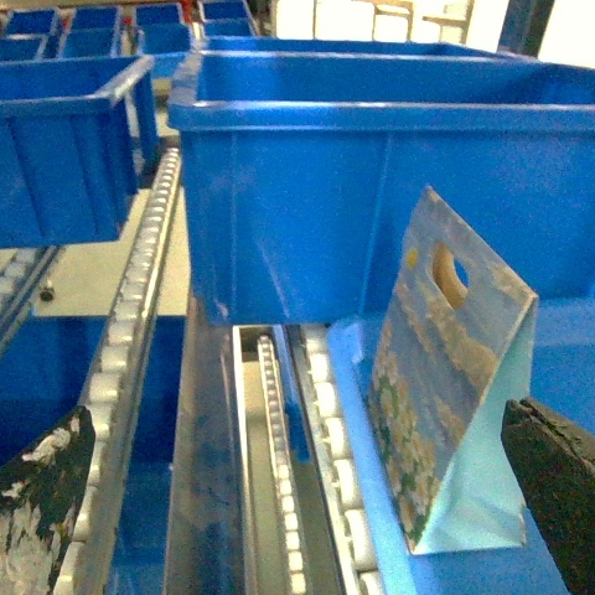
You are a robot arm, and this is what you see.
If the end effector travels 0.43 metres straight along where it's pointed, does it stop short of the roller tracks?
no
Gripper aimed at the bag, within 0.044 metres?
no
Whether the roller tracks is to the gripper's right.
no
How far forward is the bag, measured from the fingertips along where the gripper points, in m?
0.103 metres in the pointing direction.
